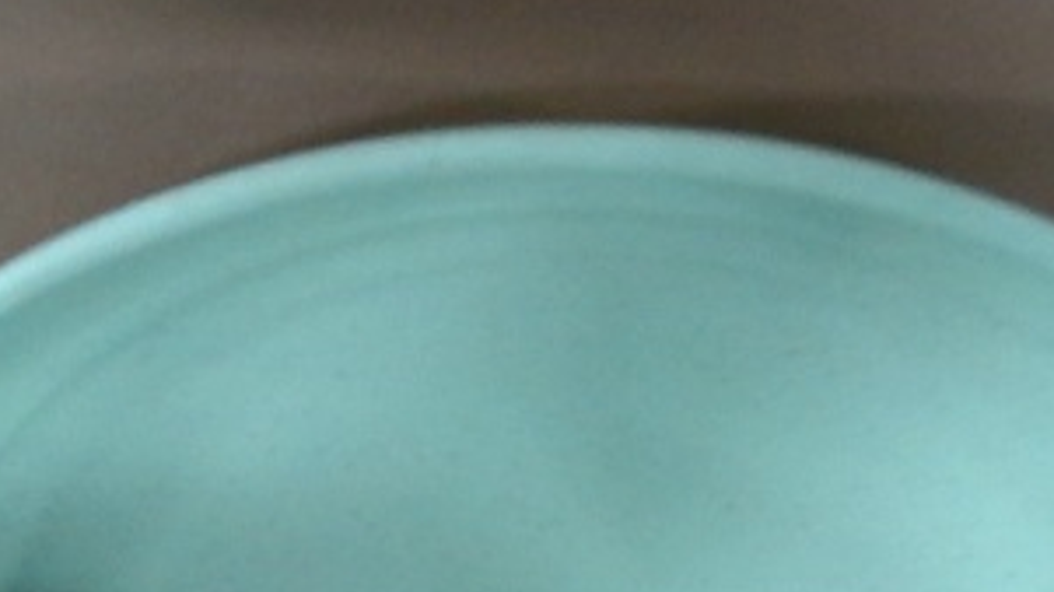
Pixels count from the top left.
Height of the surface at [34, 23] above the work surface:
0.0 centimeters
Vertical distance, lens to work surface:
12.6 centimeters
